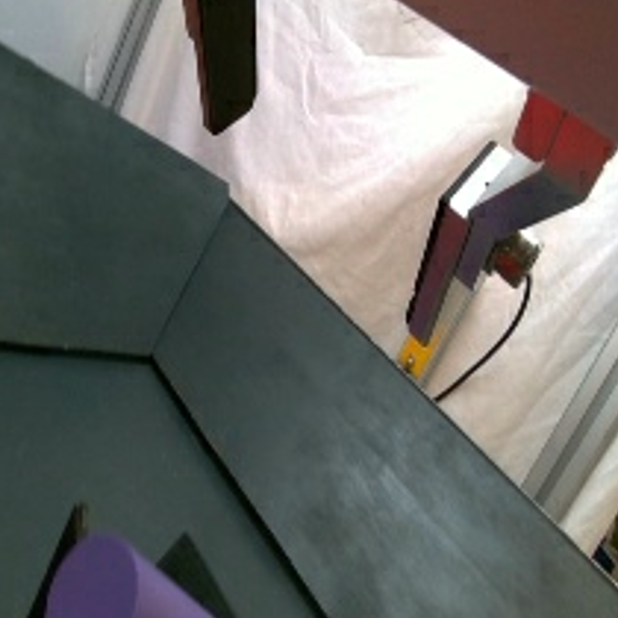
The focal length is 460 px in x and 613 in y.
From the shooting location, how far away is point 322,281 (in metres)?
0.655

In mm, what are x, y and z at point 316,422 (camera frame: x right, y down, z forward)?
(7, 88, 480)

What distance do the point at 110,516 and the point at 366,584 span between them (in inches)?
8.50

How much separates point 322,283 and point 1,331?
0.396 metres

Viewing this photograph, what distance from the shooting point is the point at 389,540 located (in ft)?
1.384

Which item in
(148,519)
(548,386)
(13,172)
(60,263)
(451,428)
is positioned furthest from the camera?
(548,386)

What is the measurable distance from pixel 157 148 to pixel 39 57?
21.35 inches

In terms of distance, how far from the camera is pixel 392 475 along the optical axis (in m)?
0.455

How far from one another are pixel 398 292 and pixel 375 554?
283mm

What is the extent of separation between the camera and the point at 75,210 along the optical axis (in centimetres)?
44.7

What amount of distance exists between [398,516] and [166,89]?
2.478 feet

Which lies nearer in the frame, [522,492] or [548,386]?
[522,492]

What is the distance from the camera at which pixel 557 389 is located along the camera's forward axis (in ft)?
1.742

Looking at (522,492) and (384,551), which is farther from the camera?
(522,492)

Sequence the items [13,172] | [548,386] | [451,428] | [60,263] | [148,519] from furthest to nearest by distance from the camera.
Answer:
[548,386], [451,428], [60,263], [13,172], [148,519]

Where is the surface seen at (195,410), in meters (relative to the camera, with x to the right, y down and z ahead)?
(-0.119, 0.080, 0.482)

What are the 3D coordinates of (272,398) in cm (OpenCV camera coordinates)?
(-4.0, 7.1, 49.2)

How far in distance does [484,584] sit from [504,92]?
440mm

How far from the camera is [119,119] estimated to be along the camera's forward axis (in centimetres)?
50.5

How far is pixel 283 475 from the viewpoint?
449 millimetres

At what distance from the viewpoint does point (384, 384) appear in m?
0.510

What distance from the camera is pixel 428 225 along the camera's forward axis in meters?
0.602

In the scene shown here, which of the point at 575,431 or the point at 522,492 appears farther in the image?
the point at 575,431
